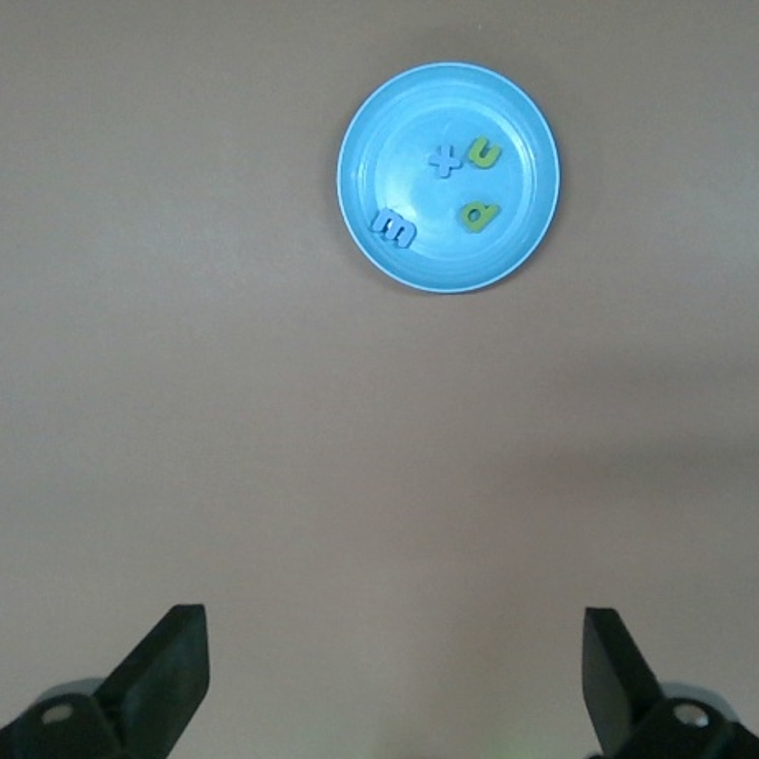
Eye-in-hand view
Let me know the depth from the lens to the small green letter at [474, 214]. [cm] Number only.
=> 59.2
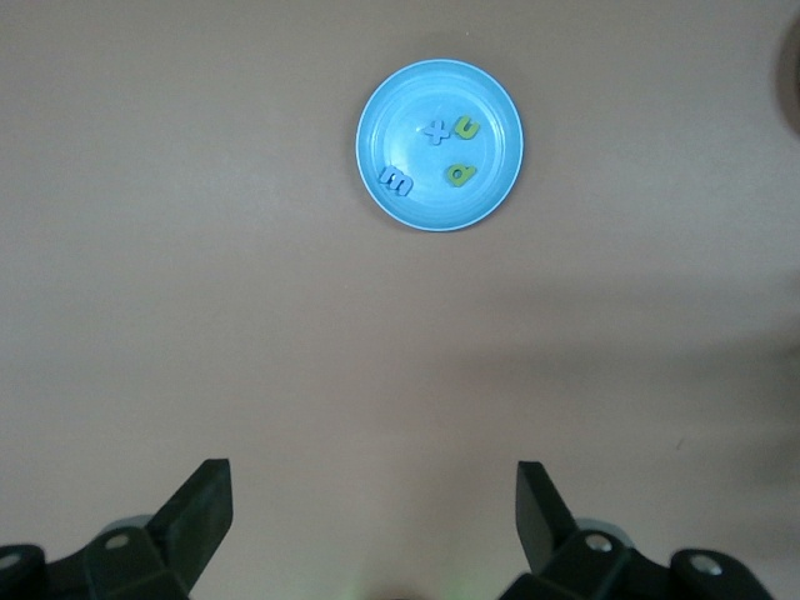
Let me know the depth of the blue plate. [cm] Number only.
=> 59.2
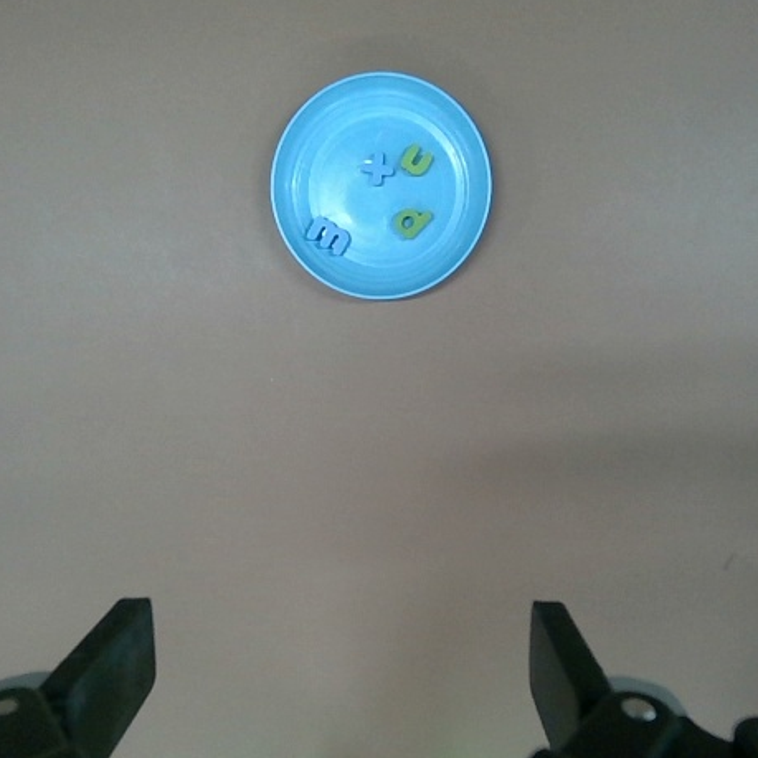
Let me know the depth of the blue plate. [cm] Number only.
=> 59.1
